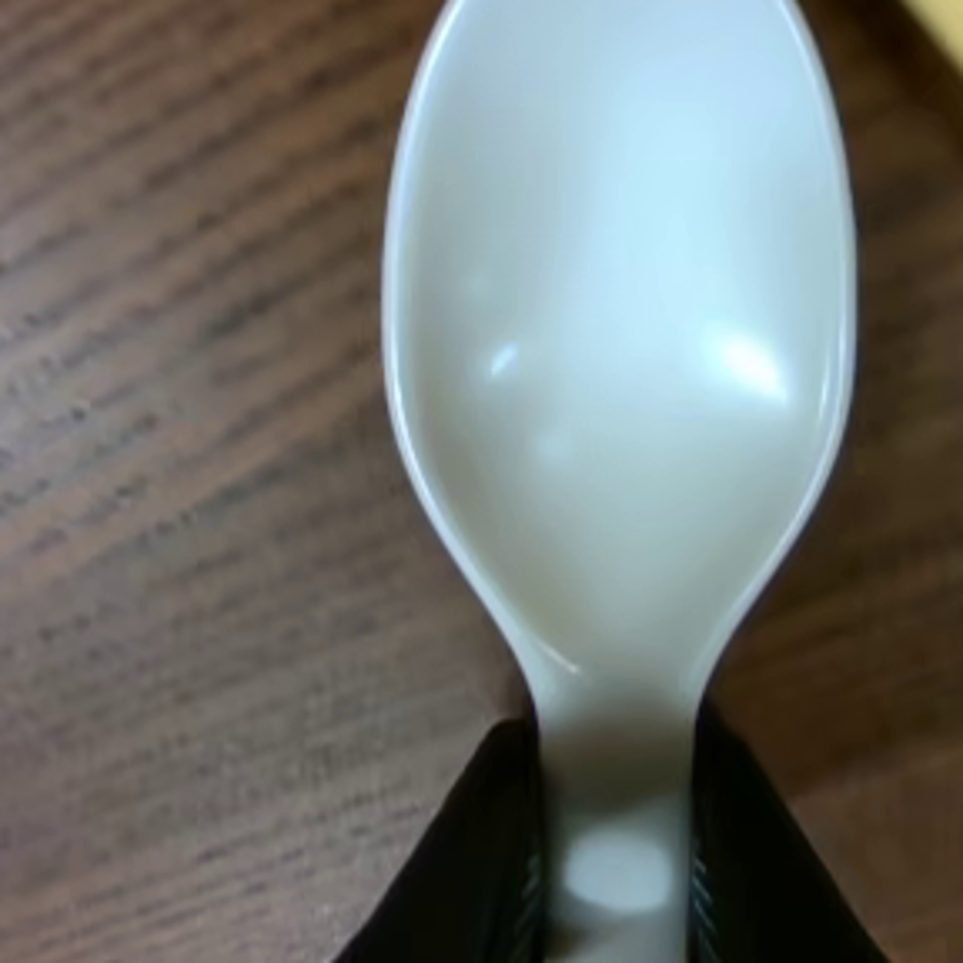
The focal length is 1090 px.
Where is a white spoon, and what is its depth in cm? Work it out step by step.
Pixel: (620, 225)
Edge pixels: (396, 433), (837, 433)
Apparent size = 837 - 396 = 441 px
Physical size ~ 3.3 cm
Depth = focal length * physical size / apparent size = 1090 * 3.3 / 441 = 8.2 cm
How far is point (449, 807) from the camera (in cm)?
7.5
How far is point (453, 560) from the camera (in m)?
0.092
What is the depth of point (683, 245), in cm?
7.6
